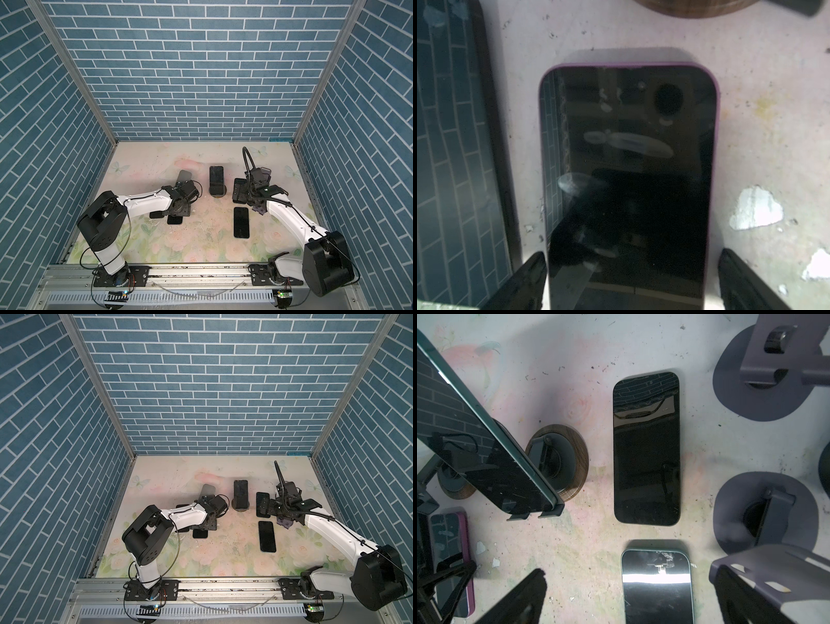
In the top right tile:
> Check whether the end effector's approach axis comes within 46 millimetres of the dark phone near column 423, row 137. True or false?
false
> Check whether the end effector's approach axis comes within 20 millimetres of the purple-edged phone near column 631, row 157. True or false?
false
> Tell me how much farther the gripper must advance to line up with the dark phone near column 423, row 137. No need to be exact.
~0.03 metres
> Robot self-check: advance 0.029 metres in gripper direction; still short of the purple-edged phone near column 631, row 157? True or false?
false
